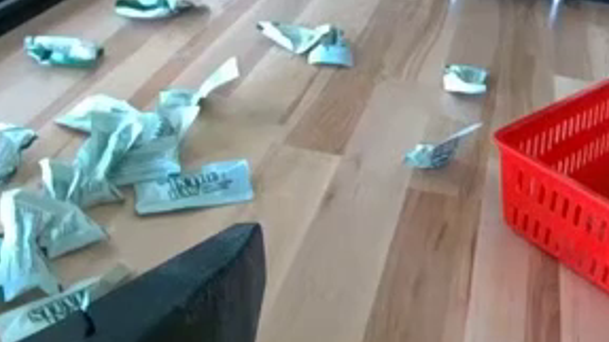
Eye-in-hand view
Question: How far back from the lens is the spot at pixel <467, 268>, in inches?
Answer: approximately 13.6 in

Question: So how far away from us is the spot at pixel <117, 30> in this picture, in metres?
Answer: approximately 0.560 m

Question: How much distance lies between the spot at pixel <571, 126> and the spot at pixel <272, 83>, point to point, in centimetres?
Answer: approximately 21.5 cm

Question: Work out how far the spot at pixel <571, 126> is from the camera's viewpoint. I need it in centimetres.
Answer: approximately 38.8 cm

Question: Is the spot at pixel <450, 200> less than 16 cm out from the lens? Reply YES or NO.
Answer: NO

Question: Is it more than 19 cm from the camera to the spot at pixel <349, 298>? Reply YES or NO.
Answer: YES

